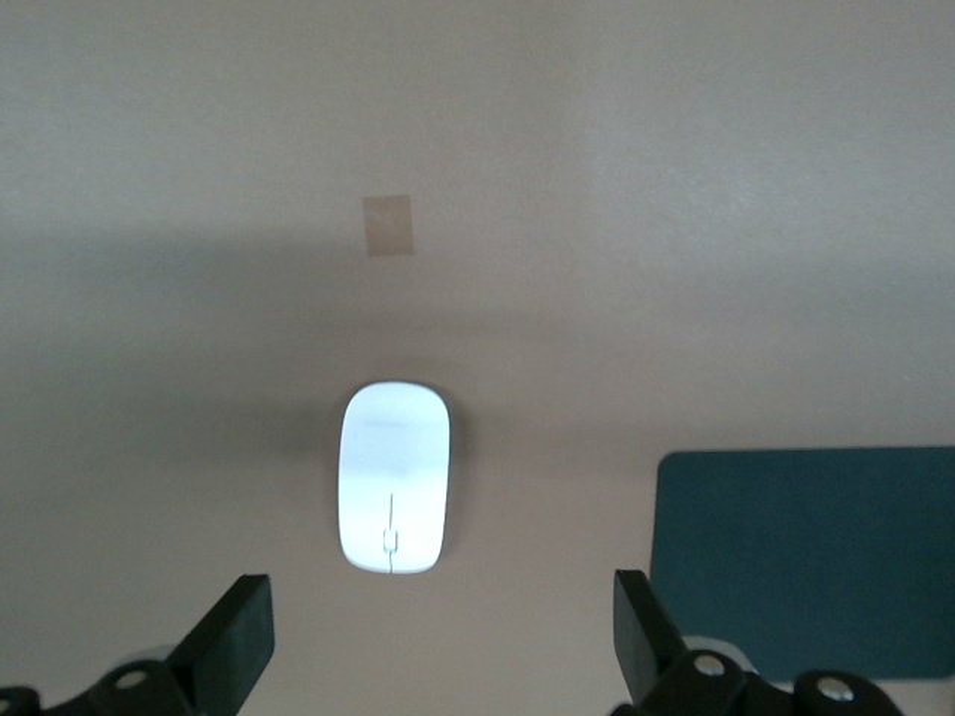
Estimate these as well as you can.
[request] What is the length of the mouse at its widest or tallest, whichever is longer?
[reply] I make the mouse about 4.5 in.
[request] How far is the mouse from me, looking through this camera?
[reply] 12.4 in from the camera.
[request] What's the grasp width for the mouse?
[reply] Around 2.3 in, I'd say.
